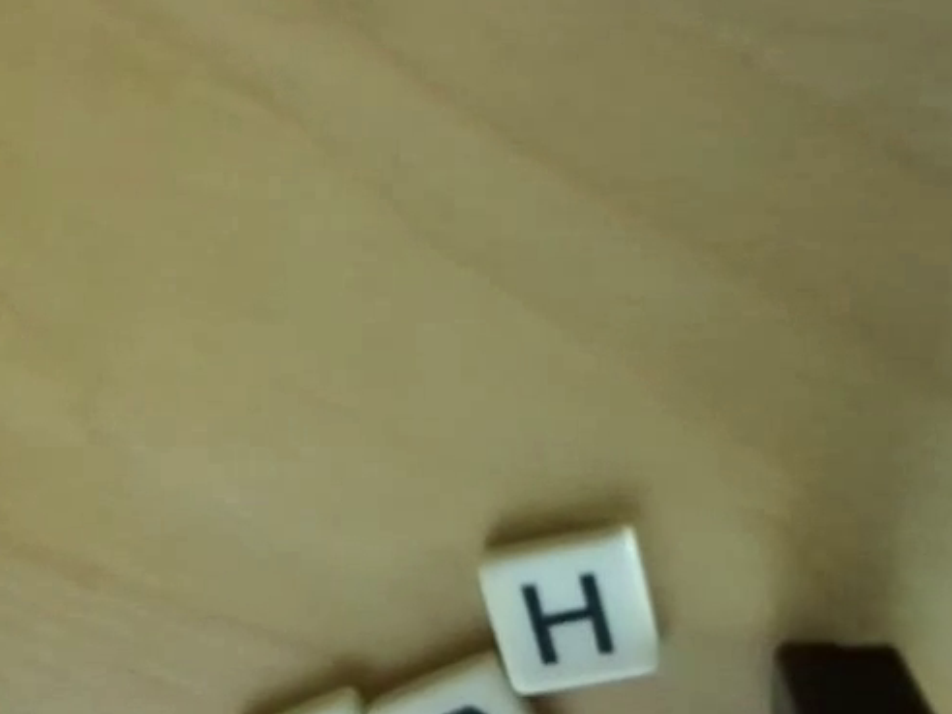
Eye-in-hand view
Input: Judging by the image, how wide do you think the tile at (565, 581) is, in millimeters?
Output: 19 mm or so.
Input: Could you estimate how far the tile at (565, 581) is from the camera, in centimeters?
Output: That's 16.5 cm.
